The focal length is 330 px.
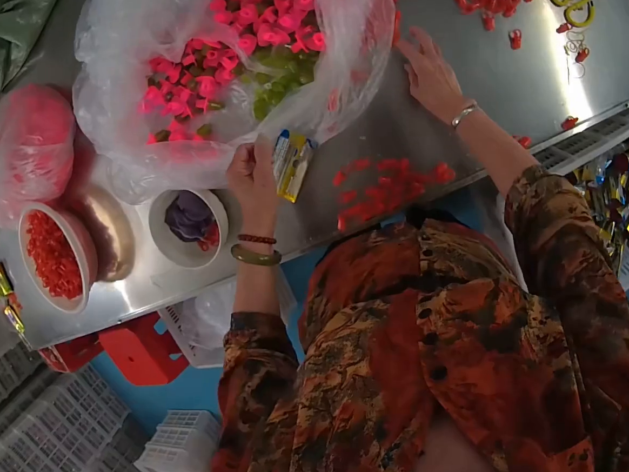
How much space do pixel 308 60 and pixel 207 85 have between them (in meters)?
0.183

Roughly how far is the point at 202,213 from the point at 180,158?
0.450 ft

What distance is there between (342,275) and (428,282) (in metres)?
0.133

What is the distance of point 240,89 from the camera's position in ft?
1.786

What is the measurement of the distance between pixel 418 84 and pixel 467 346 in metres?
0.366

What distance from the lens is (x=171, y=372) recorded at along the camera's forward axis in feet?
3.758

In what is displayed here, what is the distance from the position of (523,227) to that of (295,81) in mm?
416

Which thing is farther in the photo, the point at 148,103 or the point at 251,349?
the point at 148,103

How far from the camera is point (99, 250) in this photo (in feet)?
2.426

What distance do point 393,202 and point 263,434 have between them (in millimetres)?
431

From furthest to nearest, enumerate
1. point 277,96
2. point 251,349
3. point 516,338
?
point 277,96
point 251,349
point 516,338

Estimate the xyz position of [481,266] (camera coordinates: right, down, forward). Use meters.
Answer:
(0.212, 0.042, 0.388)

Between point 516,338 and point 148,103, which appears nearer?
point 516,338

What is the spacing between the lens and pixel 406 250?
0.415m

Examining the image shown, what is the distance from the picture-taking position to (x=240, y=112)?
1.815 feet

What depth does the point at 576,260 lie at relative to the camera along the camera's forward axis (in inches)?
10.00

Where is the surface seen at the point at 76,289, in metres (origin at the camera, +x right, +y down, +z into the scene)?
(-0.626, 0.156, 0.708)

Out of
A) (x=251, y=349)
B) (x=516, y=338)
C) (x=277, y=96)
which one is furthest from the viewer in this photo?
(x=277, y=96)

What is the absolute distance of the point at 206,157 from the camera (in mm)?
537

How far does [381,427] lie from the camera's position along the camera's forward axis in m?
0.207

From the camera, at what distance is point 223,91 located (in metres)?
0.553

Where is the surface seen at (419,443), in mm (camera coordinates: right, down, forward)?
(66, 136, 178)
